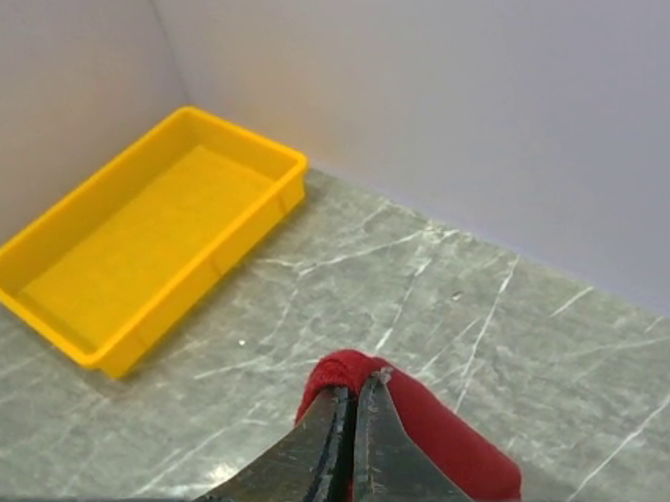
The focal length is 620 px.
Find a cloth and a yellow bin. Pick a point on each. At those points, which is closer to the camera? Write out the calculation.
Cloth: at (458, 450), depth ≈ 15.9 cm
Yellow bin: at (103, 274), depth ≈ 80.0 cm
Comparison: 15.9 < 80.0
Closer: cloth
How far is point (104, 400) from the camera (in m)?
0.691
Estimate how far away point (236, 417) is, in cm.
65.9
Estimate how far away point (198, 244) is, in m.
0.810
